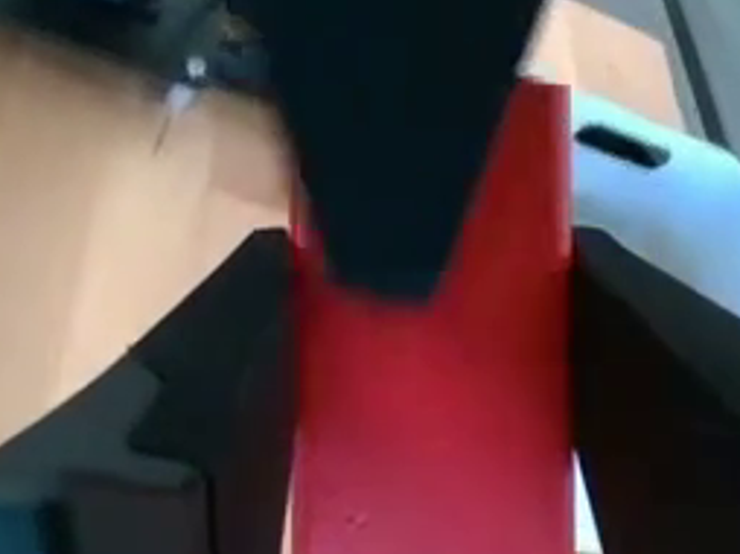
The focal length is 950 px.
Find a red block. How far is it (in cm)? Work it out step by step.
Position in the image: (429, 497)
Edges: (301, 374), (566, 374)
Size in pixels = 566 - 301 = 265 px
Real size ≈ 2.6 cm
Depth = focal length * real size / size in pixels = 950 * 2.6 / 265 = 9.3 cm
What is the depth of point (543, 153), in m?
0.096
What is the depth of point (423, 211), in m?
0.092
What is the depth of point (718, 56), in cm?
242.0
